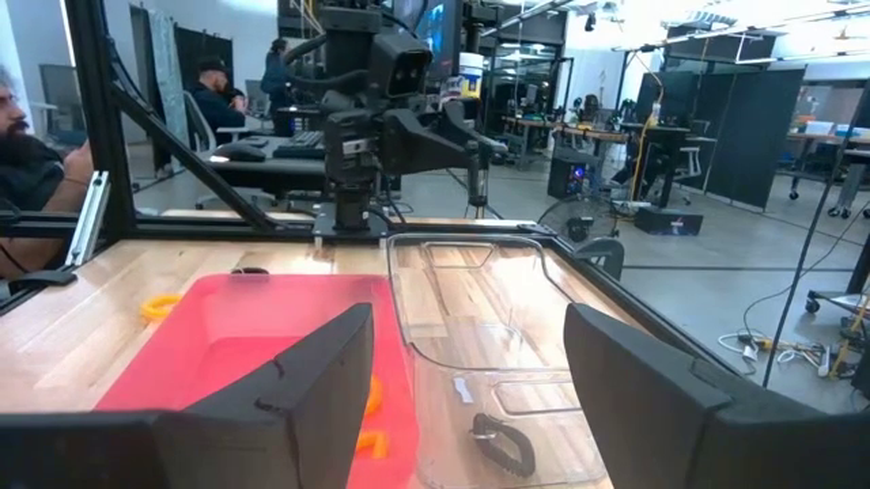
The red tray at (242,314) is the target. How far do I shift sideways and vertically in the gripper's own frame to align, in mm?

left: 201 millimeters, down: 164 millimeters

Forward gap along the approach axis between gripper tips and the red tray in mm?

295 millimeters

